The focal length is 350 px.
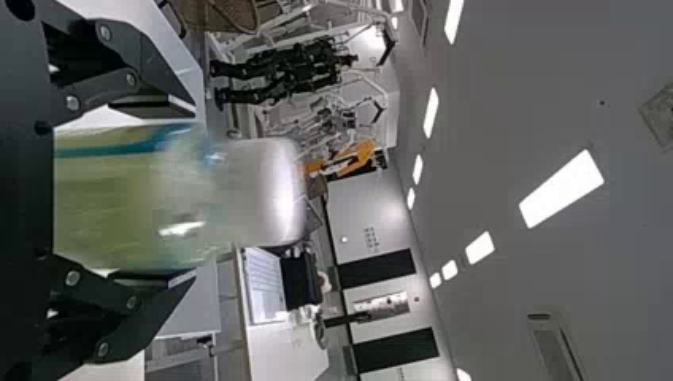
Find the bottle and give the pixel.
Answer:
(119,207)

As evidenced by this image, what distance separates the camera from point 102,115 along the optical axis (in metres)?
0.429
